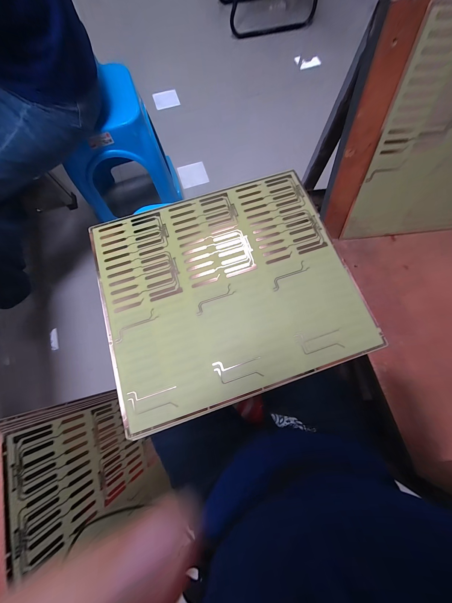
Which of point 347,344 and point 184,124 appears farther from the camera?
point 184,124

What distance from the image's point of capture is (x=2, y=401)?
0.73m

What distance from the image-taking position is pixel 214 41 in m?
1.49

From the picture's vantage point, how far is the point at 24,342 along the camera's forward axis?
835 mm

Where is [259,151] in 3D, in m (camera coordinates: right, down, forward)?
(0.276, -1.245, 1.796)

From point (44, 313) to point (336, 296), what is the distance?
1.08m

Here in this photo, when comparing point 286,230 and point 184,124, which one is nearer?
point 286,230

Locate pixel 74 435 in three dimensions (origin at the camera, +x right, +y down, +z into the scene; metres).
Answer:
(-0.321, 0.284, 0.458)

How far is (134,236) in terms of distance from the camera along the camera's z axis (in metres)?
0.47

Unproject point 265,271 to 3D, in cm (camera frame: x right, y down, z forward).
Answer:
(8.1, -6.2, 44.0)

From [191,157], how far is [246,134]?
533 mm

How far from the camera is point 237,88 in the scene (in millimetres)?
1608

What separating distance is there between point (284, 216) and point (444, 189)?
0.51 m

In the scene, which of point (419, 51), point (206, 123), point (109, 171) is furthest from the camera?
point (206, 123)

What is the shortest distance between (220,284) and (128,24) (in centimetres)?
216.9

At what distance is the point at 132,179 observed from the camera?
3.744 feet

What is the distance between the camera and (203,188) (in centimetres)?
207.4

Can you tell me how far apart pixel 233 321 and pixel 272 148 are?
1892mm

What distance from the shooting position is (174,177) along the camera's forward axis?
0.91 metres

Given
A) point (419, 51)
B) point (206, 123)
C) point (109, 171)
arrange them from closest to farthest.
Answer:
point (419, 51) → point (109, 171) → point (206, 123)

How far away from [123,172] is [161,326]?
1.05 meters

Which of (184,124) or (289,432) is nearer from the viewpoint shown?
(289,432)

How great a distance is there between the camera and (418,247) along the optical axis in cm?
67.5
